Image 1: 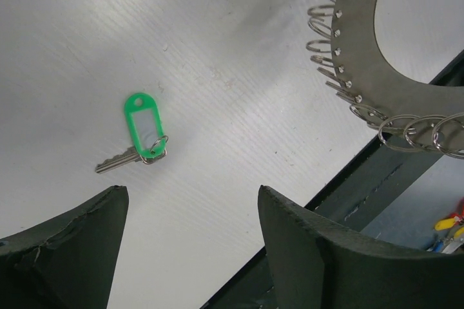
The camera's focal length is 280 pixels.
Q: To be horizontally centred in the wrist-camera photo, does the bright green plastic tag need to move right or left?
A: right
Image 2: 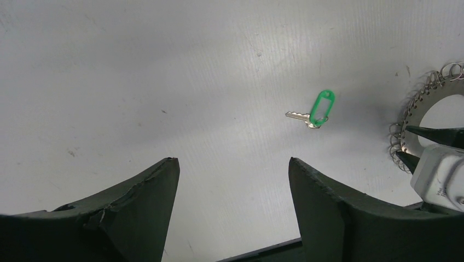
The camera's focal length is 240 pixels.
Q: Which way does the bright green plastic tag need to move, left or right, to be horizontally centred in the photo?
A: left
